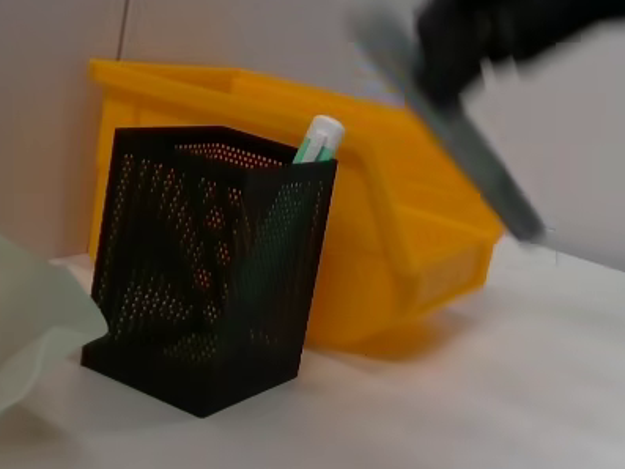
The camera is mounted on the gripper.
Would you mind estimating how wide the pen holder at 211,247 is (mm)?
98 mm
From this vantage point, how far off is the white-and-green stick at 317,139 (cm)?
44.1 cm
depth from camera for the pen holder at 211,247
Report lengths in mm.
400 mm
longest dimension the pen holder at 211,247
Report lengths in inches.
5.4 in
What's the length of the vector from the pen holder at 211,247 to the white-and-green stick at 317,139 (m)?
0.073 m
